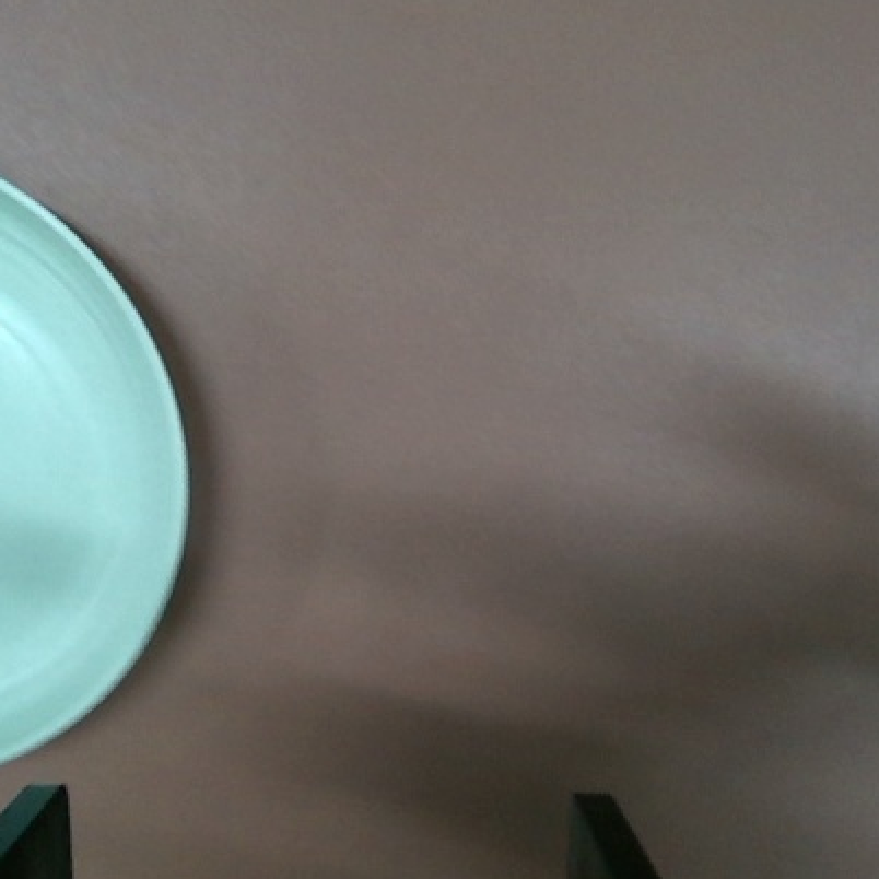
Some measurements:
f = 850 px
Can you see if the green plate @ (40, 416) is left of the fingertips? Yes.
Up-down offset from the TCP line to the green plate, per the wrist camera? 8.3 centimeters up.
